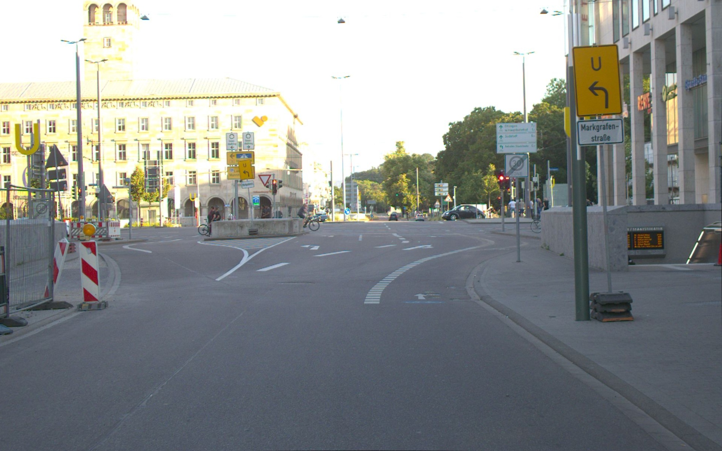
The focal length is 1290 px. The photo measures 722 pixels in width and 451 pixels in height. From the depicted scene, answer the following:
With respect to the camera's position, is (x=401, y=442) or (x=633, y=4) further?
(x=633, y=4)

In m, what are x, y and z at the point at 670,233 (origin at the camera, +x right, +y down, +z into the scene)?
(9.32, 0.37, 38.49)

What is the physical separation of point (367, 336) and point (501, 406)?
5761 mm

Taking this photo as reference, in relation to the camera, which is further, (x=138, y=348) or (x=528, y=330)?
(x=528, y=330)

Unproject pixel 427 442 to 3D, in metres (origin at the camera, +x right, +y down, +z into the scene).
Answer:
(0.44, 1.42, 8.29)

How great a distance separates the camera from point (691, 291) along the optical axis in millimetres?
21087

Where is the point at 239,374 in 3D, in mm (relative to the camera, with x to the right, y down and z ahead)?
(-1089, 1391, 11758)

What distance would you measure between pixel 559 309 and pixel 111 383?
8.95 meters

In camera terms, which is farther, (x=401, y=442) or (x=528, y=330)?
(x=528, y=330)

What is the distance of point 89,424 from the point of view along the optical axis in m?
8.96

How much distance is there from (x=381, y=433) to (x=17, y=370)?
548 cm

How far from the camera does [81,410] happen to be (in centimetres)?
970

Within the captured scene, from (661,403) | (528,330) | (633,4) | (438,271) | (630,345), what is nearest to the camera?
(661,403)

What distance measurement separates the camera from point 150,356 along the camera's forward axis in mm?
13362

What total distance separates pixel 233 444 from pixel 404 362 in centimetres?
467

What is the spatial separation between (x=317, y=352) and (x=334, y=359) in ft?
2.33

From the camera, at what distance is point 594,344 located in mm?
13921

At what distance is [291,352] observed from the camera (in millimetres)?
13672

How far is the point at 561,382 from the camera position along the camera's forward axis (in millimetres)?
11181

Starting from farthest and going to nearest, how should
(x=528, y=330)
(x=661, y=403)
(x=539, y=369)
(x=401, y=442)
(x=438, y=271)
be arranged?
1. (x=438, y=271)
2. (x=528, y=330)
3. (x=539, y=369)
4. (x=661, y=403)
5. (x=401, y=442)

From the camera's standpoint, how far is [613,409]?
957cm

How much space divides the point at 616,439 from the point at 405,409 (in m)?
1.79

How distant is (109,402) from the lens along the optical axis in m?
10.0
